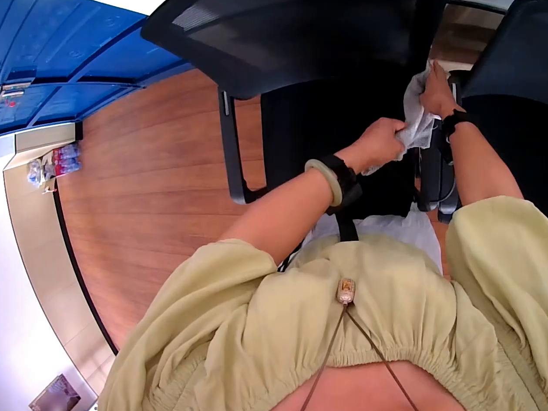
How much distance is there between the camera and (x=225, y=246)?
26.5 cm

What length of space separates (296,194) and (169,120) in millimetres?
1402

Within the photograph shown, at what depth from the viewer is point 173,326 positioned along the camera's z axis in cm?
17.3

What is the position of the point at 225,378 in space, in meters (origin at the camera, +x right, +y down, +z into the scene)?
(-0.036, 0.111, 0.147)

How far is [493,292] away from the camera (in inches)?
5.99

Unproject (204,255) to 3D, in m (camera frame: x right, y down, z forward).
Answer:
(-0.068, 0.047, 0.251)

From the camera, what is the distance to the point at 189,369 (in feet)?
0.519

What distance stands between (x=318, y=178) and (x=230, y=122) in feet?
1.441

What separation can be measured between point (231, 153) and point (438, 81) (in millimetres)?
540

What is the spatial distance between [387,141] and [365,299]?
25.9cm

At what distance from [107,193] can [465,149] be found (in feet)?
6.951

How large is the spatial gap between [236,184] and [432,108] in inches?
20.74

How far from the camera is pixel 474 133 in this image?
0.307 metres

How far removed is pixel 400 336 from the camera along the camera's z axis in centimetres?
16.2

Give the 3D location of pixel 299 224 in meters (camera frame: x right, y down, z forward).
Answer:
(0.033, 0.025, 0.346)

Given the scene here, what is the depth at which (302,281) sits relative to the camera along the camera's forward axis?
0.730ft

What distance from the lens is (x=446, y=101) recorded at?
0.373 meters

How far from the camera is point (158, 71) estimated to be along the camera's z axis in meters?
1.410
